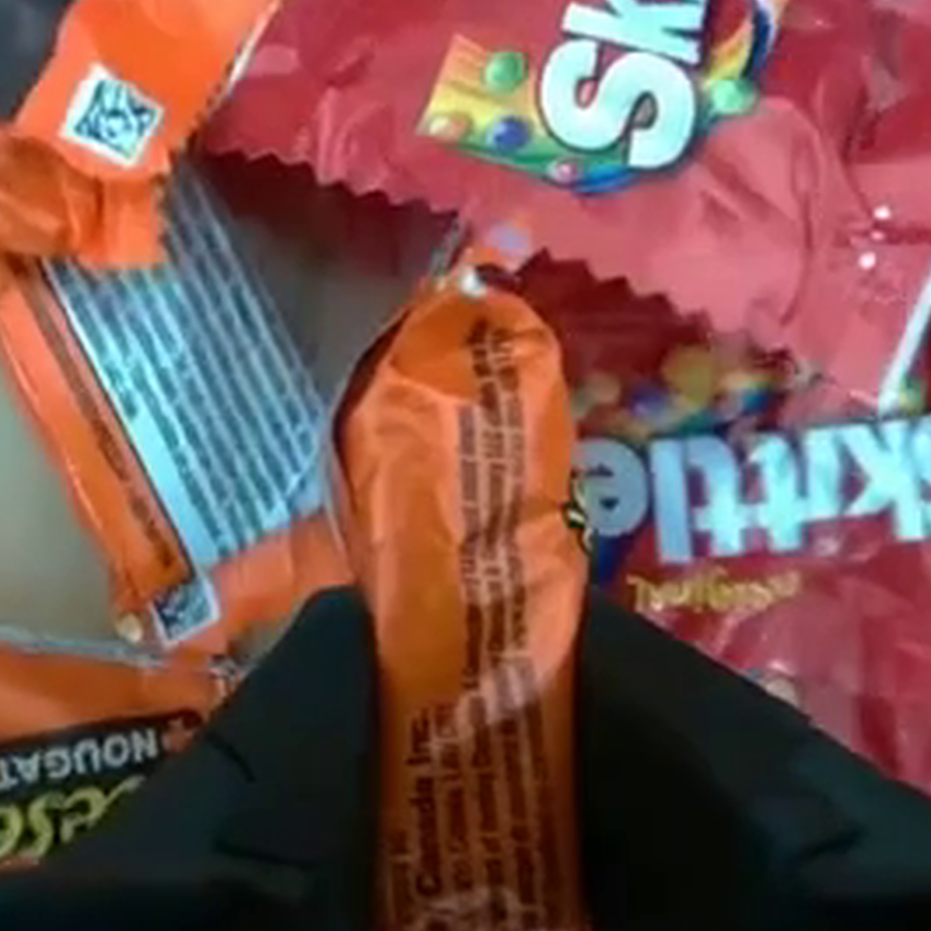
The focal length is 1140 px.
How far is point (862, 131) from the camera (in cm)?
12.6
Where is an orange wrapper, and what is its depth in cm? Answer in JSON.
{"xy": [460, 418], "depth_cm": 9.2}
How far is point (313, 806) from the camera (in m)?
0.065
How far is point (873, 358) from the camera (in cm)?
12.0
